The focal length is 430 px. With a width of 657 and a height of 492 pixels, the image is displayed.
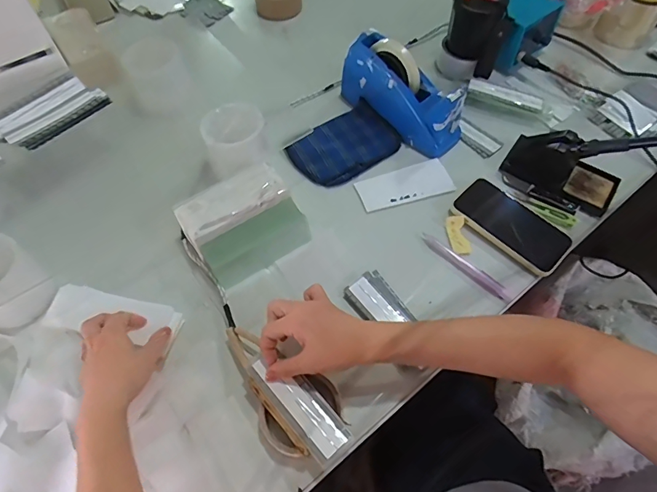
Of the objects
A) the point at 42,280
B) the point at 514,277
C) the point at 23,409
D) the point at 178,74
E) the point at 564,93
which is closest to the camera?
the point at 23,409

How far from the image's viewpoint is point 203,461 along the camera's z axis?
0.451 meters

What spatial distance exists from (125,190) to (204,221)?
0.165 metres

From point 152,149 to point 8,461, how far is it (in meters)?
0.422

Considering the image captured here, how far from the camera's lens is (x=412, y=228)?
0.615m

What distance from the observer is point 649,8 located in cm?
76.5

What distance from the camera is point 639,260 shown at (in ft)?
4.845

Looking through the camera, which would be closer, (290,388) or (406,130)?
(290,388)

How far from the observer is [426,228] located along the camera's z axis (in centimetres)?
61.3

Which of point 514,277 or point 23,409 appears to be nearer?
point 23,409

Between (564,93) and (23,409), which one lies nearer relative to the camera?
(23,409)

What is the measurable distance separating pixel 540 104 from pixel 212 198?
55.8 cm

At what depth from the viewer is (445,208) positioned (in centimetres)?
63.1

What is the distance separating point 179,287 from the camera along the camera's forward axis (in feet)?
1.839

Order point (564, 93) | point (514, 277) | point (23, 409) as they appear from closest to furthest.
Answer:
1. point (23, 409)
2. point (514, 277)
3. point (564, 93)

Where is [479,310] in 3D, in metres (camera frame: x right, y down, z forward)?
(0.200, 0.085, 0.564)

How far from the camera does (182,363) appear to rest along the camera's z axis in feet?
1.653

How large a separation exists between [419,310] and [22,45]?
2.236 ft

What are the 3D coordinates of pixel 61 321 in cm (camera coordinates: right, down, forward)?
(-32.8, 9.3, 52.4)

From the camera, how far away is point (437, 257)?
1.952 feet

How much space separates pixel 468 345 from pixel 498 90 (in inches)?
20.07

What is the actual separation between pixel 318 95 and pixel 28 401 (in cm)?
60.2

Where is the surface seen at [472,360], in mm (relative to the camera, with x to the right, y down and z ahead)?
(144, 114, 425)
